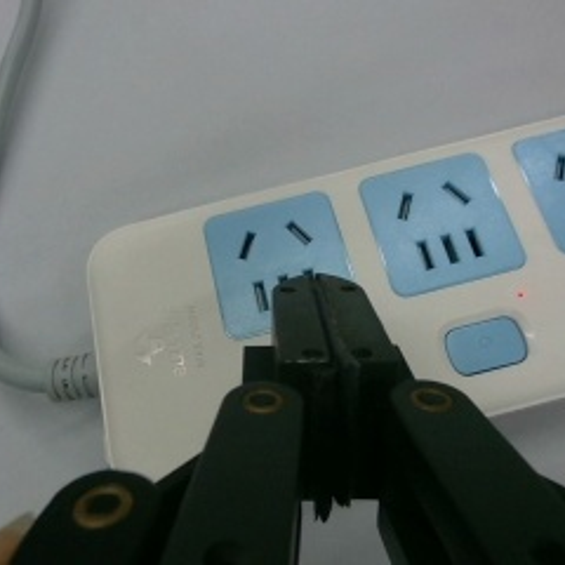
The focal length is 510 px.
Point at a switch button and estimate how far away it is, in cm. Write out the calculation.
Location: (483, 347)
Opposite edges: (447, 355), (520, 337)
Apparent span = sqrt((520 - 447)^2 + (355 - 337)^2) = 75 px
True span ≈ 1.8 cm
Depth = focal length * true span / apparent span = 510 * 1.8 / 75 = 12.2 cm
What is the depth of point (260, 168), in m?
0.17
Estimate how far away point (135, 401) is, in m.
0.12
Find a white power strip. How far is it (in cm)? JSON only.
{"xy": [415, 250], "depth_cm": 12.8}
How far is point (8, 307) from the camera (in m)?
0.17
